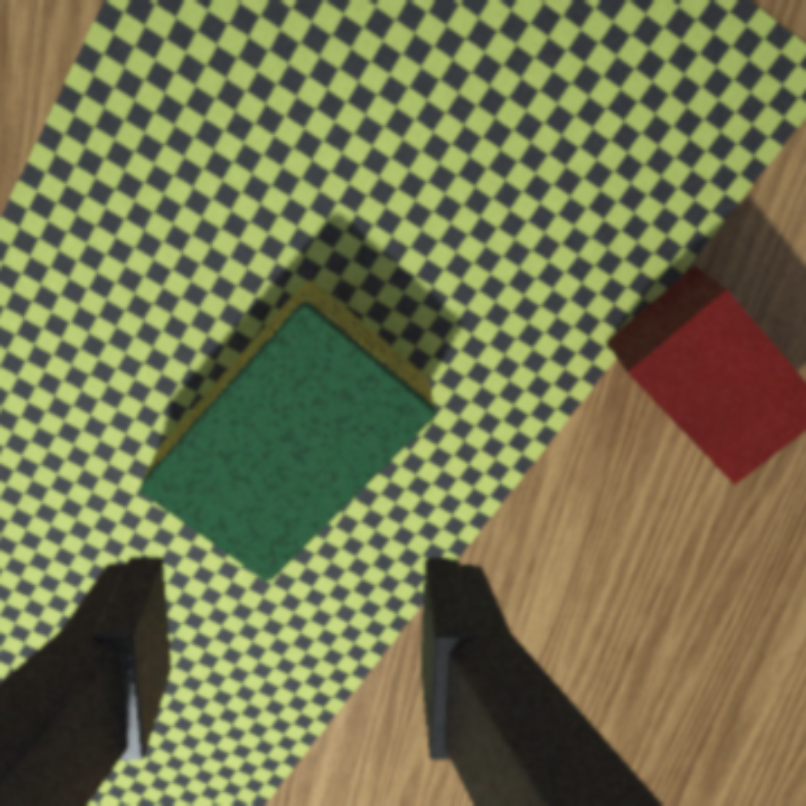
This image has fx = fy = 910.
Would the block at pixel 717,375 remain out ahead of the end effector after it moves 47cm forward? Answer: No
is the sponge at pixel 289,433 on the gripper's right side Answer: No
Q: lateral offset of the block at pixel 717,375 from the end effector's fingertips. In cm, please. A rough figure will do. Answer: Roughly 15cm right for the block at pixel 717,375.
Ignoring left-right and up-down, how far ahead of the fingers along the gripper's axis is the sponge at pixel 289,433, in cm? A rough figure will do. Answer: Looks like 19cm.
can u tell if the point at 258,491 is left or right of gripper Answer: Left, judging by the image.
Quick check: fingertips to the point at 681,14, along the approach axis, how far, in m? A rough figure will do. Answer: Around 0.22m to go.
